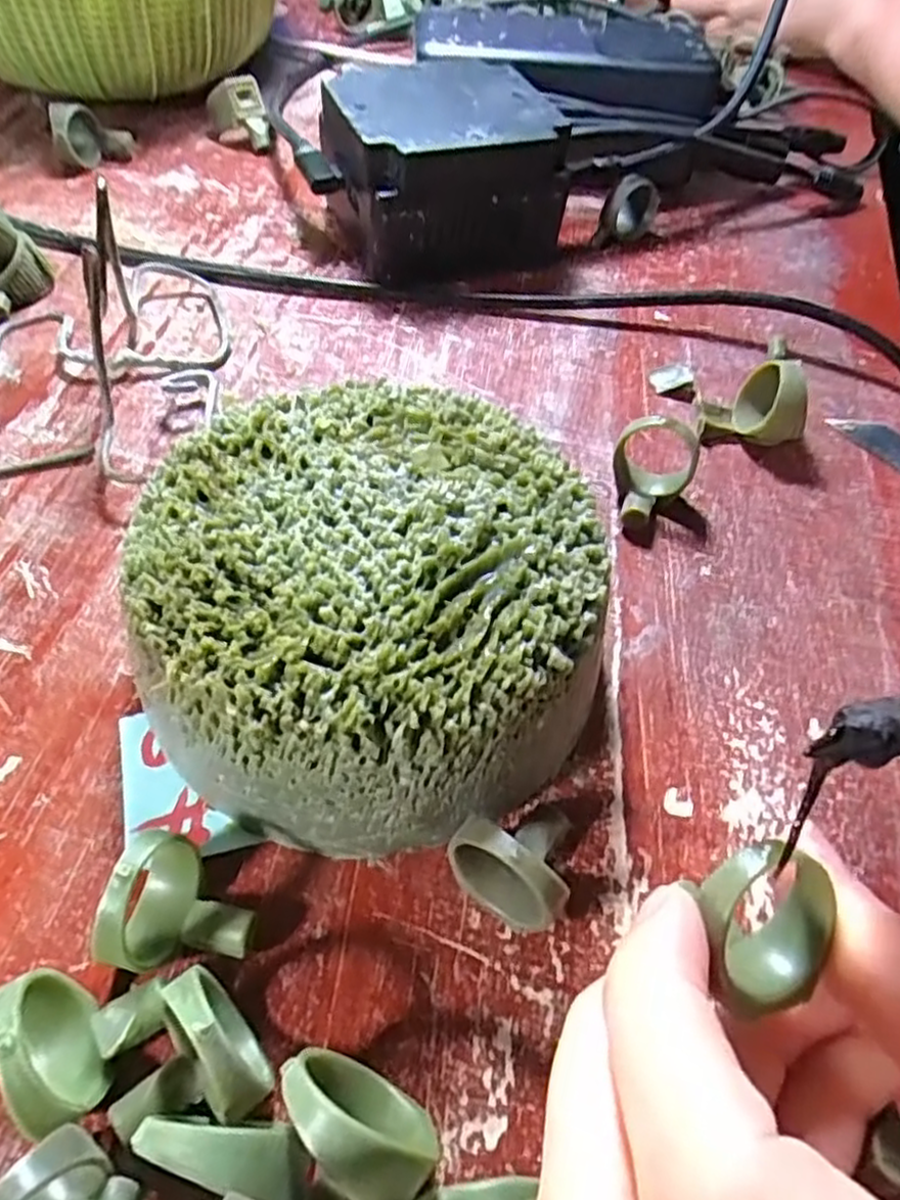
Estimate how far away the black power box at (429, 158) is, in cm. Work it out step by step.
Edges: (320, 147), (568, 147)
Real size: about 9.7 cm
Apparent size = 568 - 320 = 248 px
Focal length: about 740 px
Depth = focal length * real size / apparent size = 740 * 9.7 / 248 = 28.9 cm
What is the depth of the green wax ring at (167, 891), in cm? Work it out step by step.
Edges: (95, 914), (253, 914)
Real size: about 3.0 cm
Apparent size = 253 - 95 = 158 px
Depth = focal length * real size / apparent size = 740 * 3.0 / 158 = 14.1 cm
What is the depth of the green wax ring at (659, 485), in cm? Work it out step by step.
Edges: (644, 417), (644, 528)
Real size: about 3.2 cm
Apparent size = 528 - 417 = 111 px
Depth = focal length * real size / apparent size = 740 * 3.2 / 111 = 21.3 cm
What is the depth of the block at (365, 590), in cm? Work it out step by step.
Edges: (121, 606), (609, 606)
Real size: about 11.0 cm
Apparent size = 609 - 121 = 488 px
Depth = focal length * real size / apparent size = 740 * 11.0 / 488 = 16.7 cm
